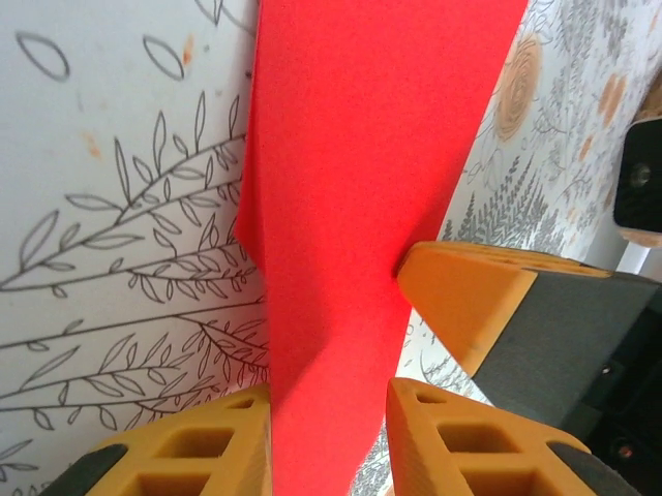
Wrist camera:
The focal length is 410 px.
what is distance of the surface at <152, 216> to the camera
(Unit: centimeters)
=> That's 6.9 cm.
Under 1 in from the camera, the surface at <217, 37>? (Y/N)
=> N
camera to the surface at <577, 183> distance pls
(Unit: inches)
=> The surface at <577, 183> sits about 12.8 in away.
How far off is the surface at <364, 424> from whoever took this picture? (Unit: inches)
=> Maybe 6.6 in.
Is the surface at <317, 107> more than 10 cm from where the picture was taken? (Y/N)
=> N
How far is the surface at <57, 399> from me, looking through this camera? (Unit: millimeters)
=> 68 mm or so.
